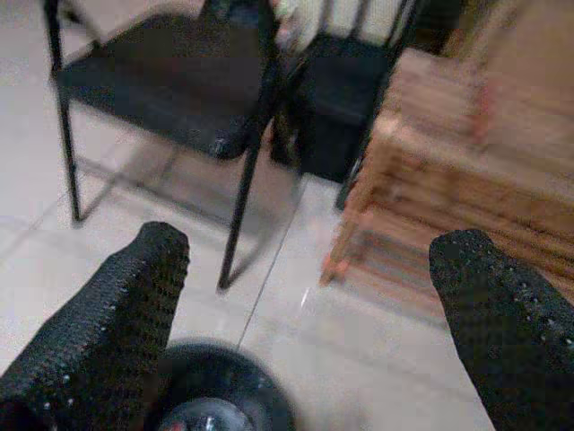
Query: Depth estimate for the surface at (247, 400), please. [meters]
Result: It's 0.570 meters away.
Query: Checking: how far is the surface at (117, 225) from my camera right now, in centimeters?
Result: 84.3 centimeters from the camera.
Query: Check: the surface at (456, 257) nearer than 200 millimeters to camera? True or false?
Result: True.
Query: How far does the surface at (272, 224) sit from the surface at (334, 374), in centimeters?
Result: Roughly 36.9 centimeters.
